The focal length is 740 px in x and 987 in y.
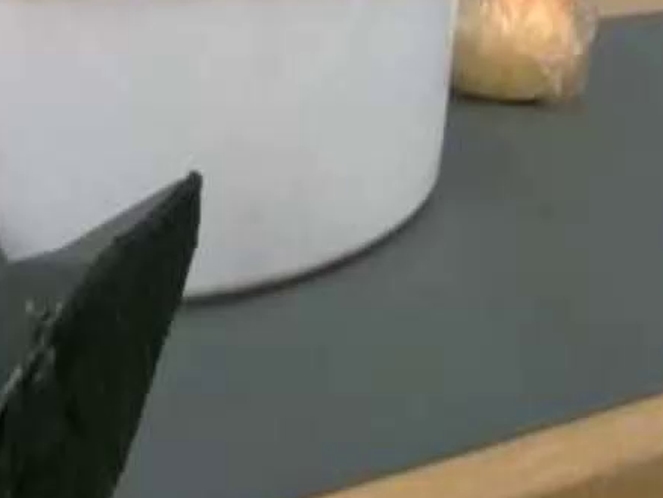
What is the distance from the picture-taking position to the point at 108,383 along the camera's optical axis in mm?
103

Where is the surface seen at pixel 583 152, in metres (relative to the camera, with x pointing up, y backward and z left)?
(0.038, -0.365, -0.132)

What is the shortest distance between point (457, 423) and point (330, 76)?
0.098 meters

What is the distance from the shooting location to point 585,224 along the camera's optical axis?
0.989ft

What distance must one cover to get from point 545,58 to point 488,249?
0.487ft

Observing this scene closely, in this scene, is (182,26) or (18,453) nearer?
(18,453)

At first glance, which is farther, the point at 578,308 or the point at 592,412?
the point at 578,308

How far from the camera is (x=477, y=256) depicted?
0.289 m

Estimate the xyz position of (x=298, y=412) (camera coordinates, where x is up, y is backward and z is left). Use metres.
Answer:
(-0.037, -0.225, 0.008)

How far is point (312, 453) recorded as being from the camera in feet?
0.691

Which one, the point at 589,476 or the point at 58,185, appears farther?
the point at 58,185

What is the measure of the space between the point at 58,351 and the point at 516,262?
0.217 meters

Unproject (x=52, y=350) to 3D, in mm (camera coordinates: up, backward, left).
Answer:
(-9, -90, 32)

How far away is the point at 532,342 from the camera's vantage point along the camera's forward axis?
0.240 metres

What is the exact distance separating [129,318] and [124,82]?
14.0cm

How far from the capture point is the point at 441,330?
0.250m

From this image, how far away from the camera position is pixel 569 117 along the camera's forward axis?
16.01 inches

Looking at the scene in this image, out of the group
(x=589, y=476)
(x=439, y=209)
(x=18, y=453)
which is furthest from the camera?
(x=439, y=209)

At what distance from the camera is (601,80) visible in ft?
1.492

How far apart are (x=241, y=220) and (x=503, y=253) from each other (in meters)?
0.103

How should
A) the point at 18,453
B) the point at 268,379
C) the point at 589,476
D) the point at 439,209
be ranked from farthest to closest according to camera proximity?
1. the point at 439,209
2. the point at 268,379
3. the point at 589,476
4. the point at 18,453

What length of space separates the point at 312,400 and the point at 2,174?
0.128 metres

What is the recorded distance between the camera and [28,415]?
3.38 inches
